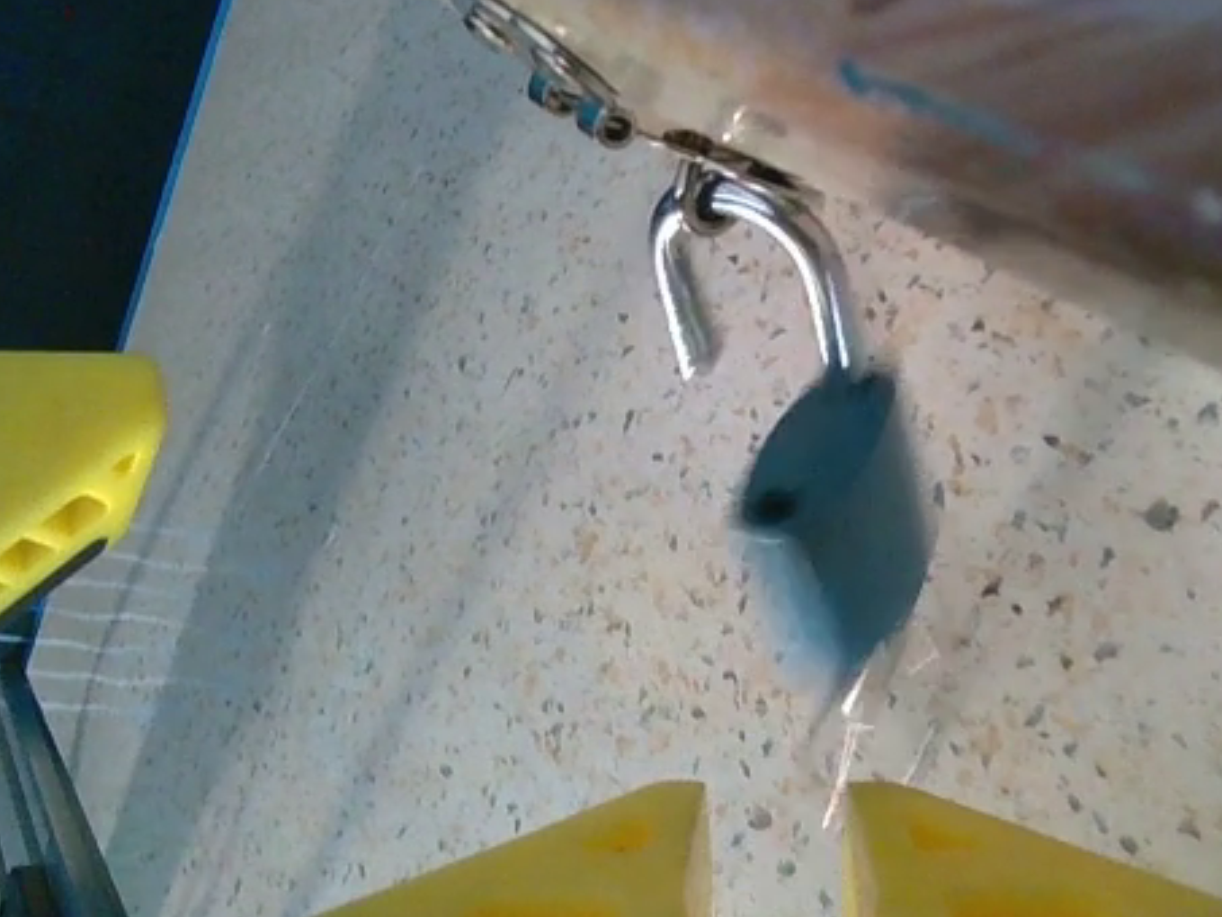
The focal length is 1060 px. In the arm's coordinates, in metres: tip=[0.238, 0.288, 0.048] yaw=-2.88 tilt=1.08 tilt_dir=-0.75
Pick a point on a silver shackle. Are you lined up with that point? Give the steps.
Silver shackle: at (762, 271)
Spot straight below the gripper: (1025, 839)
Error right in the picture ≈ -0.039 m
Error up in the picture ≈ 0.090 m
Picture right, in the arm's axes = (cos(yaw), sin(yaw)) = (cos(-2.88), sin(-2.88)) = (-0.966, -0.259)
Picture up, in the arm's axes = (-sin(yaw), cos(yaw)) = (0.259, -0.966)
Move = error right · picture right + error up · picture up = -0.039 · (-0.966, -0.259) + 0.090 · (0.259, -0.966) = (0.061, -0.077) m
Goal = tip + move = (0.238, 0.288) + (0.061, -0.077) = (0.299, 0.211) m
Length of the move = √(0.061² + (-0.077)²) = 0.098 m
Lined up (within 0.02 m)? 0.098 ≥ 0.02, so no
